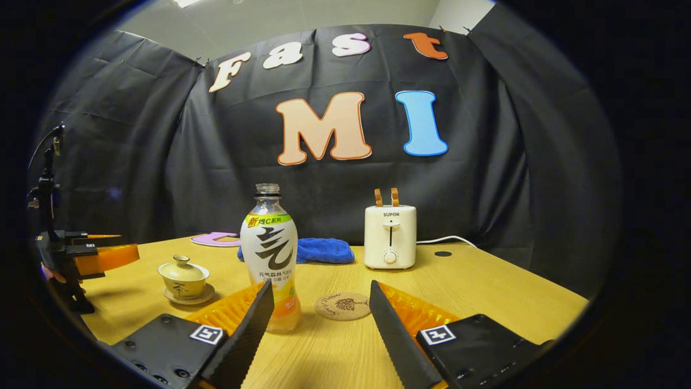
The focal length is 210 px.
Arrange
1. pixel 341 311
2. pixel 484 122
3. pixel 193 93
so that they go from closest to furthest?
pixel 341 311
pixel 484 122
pixel 193 93

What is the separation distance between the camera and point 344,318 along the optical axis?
239 millimetres

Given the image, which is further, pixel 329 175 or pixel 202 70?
pixel 202 70

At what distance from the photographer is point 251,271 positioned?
0.609 ft

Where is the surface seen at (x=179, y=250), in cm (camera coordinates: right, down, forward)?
(-59.2, 22.8, 50.8)

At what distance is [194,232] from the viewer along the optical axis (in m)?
0.885

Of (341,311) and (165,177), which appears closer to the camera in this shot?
(341,311)

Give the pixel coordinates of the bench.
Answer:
(488,293)

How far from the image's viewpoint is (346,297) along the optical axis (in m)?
0.311

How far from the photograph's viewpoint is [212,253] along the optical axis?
0.533 meters

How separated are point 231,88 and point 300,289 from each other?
130.8cm

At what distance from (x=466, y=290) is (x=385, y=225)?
0.251 meters

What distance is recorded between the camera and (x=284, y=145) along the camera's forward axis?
2.739ft

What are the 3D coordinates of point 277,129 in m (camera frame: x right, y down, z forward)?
(-0.313, -0.349, 0.849)

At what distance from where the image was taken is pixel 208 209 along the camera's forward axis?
2.896 feet

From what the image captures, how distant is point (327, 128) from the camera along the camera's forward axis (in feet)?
2.667

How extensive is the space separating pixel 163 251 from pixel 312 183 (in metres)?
0.682

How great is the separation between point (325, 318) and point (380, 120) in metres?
0.783
